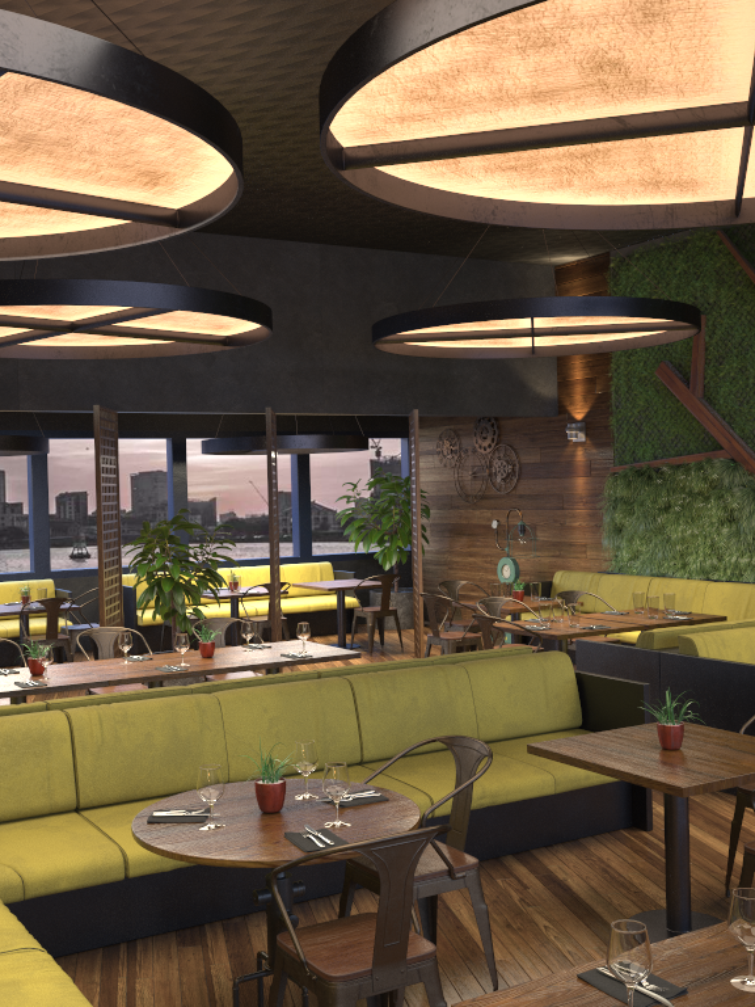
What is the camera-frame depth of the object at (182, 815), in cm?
408.7
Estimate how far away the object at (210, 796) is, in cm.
395.0
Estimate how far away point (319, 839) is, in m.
3.776
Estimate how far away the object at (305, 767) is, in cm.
430.7
